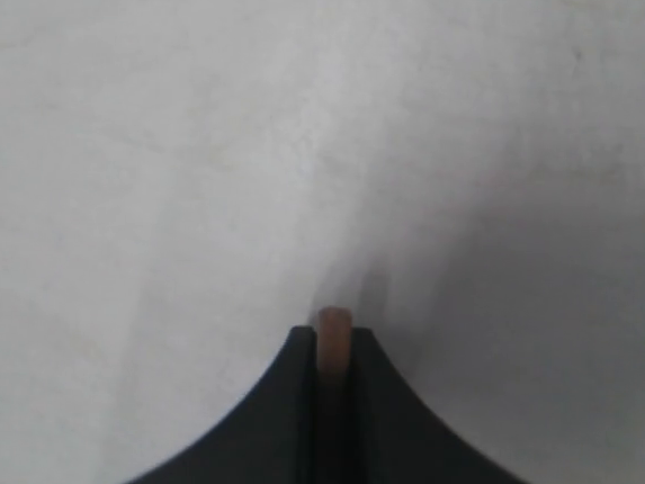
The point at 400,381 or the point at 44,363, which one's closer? point at 400,381
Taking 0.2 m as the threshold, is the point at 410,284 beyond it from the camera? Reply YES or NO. NO
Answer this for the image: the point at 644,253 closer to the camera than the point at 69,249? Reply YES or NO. YES
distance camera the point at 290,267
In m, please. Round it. 0.13
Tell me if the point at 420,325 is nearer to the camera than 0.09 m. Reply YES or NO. NO
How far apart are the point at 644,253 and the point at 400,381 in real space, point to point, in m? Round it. 0.06
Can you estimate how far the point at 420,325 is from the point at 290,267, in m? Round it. 0.03
